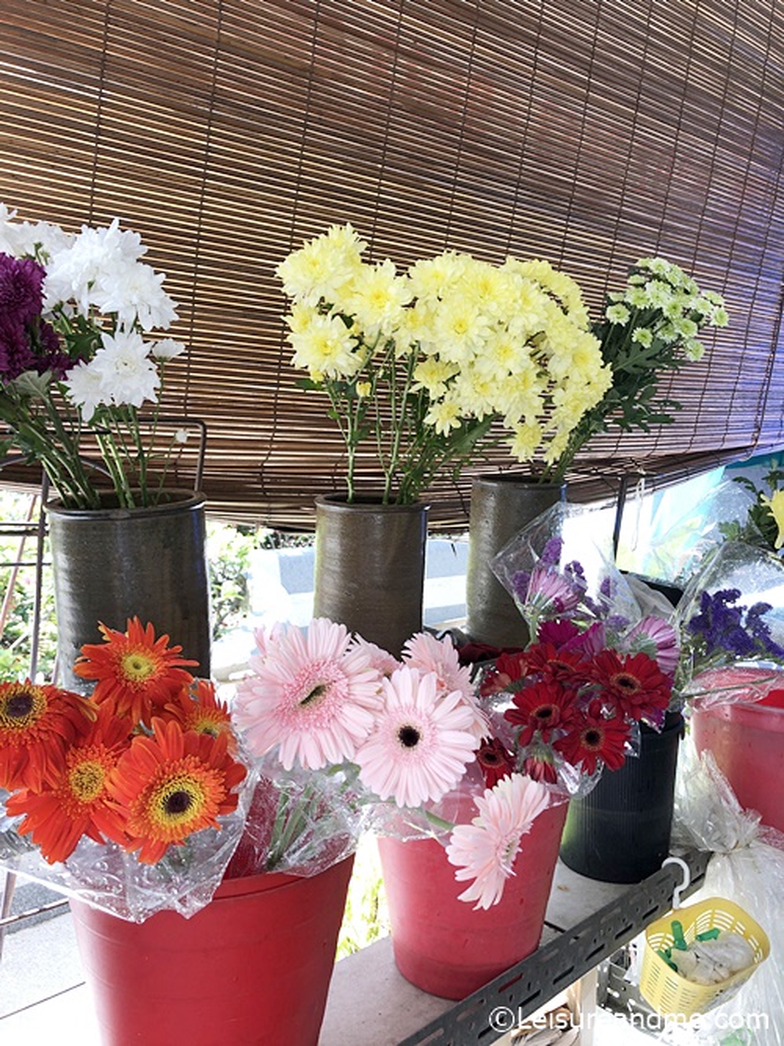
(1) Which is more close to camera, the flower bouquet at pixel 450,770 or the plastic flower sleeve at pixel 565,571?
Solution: The flower bouquet.
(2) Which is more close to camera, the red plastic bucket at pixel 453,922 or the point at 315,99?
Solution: The red plastic bucket at pixel 453,922.
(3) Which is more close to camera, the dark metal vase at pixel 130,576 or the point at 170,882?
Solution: The point at 170,882.
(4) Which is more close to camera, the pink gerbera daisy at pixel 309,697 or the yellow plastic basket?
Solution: The pink gerbera daisy.
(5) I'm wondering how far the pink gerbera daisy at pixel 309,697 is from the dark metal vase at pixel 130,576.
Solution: Around 0.29m.
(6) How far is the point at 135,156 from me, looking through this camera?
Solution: Around 1.46m.
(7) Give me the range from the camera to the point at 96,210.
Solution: Around 1.44m.
